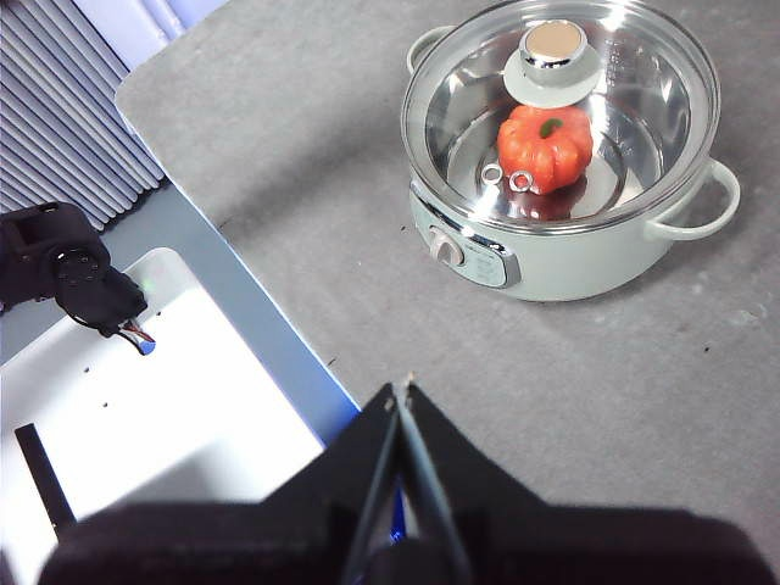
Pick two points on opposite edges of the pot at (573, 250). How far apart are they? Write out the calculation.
Actual span: about 23.0 cm
Edges: (409, 176), (719, 115)
Apparent span = sqrt((719 - 409)^2 + (176 - 115)^2) = 316 px
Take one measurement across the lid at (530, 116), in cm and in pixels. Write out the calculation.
Actual span: about 23.9 cm
Edges: (402, 116), (718, 116)
Apparent span = 718 - 402 = 316 px
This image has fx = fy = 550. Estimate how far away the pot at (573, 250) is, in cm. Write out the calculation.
Distance = focal length * actual span / apparent span = 550 * 23.0 / 316 = 40.0 cm
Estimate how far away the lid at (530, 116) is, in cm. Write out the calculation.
Distance = focal length * actual span / apparent span = 550 * 23.9 / 316 = 41.6 cm
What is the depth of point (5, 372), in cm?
59.2
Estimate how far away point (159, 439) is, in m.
0.524
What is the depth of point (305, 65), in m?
0.704
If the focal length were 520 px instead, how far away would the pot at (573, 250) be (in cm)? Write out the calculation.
Distance = focal length * actual span / apparent span = 520 * 23.0 / 316 = 37.8 cm
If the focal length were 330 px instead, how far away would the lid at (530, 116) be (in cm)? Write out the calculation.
Distance = focal length * actual span / apparent span = 330 * 23.9 / 316 = 25.0 cm
